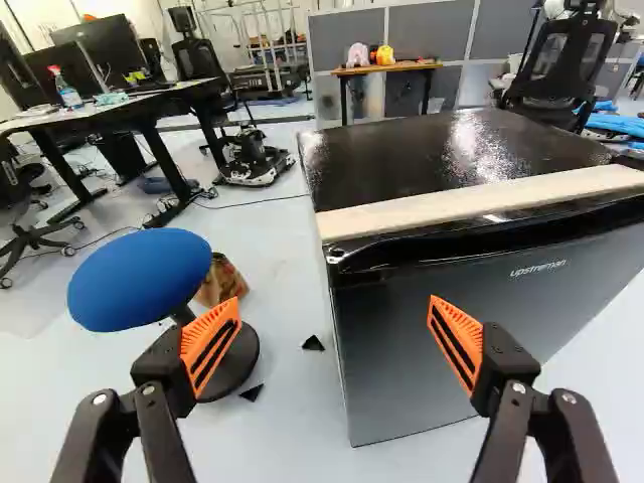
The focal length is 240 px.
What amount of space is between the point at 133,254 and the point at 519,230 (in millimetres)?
698

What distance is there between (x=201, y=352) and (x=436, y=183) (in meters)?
0.293

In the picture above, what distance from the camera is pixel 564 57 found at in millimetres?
1232

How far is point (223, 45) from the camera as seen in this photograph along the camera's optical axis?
5.245 m

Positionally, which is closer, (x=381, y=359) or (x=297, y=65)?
(x=381, y=359)

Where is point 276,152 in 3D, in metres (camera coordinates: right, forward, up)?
(-0.546, 2.322, 0.960)

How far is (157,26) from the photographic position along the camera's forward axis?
5125 mm

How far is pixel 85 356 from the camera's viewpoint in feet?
3.365

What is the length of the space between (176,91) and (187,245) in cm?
141.0

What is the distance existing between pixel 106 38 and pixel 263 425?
2239 mm

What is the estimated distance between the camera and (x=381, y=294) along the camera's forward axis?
246 millimetres

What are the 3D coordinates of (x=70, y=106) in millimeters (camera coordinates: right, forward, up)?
(-1552, 1357, 862)

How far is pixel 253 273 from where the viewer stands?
1.327m

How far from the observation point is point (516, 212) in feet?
0.789

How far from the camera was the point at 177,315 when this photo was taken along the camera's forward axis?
2.145 feet

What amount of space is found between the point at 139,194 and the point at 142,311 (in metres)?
2.461

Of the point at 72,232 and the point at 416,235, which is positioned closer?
the point at 416,235

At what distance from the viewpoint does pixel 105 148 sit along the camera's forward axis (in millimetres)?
2460

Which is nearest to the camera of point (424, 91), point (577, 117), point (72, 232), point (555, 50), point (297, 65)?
point (555, 50)

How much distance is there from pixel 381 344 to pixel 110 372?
4.037 ft

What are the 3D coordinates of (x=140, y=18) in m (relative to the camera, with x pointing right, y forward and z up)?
(-4.100, 4.870, 4.969)

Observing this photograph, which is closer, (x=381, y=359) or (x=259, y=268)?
(x=381, y=359)

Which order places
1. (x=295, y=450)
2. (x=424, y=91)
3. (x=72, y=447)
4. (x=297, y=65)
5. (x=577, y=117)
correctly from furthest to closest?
1. (x=297, y=65)
2. (x=424, y=91)
3. (x=577, y=117)
4. (x=295, y=450)
5. (x=72, y=447)
